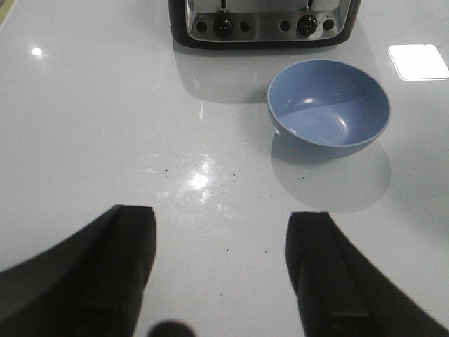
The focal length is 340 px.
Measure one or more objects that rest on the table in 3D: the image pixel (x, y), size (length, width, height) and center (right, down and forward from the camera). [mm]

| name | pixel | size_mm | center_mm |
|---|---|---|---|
| blue bowl | [330, 109] | [133, 129, 57] | [117, -61, 404] |

